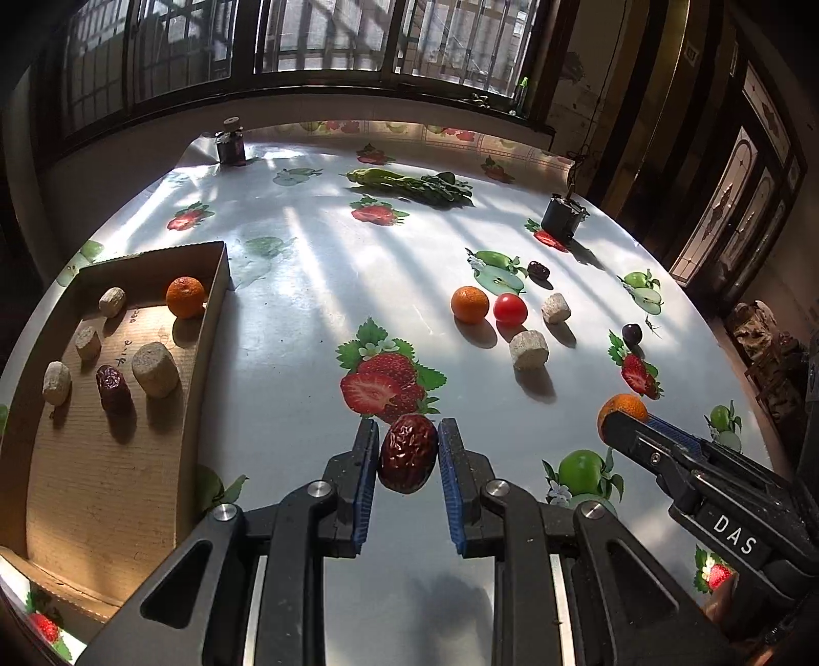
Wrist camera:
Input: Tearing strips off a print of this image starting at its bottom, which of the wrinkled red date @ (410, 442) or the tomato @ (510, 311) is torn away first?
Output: the wrinkled red date
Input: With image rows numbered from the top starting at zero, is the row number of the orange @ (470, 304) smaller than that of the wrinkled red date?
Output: yes
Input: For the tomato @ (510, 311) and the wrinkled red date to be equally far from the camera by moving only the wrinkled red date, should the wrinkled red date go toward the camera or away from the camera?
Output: away from the camera
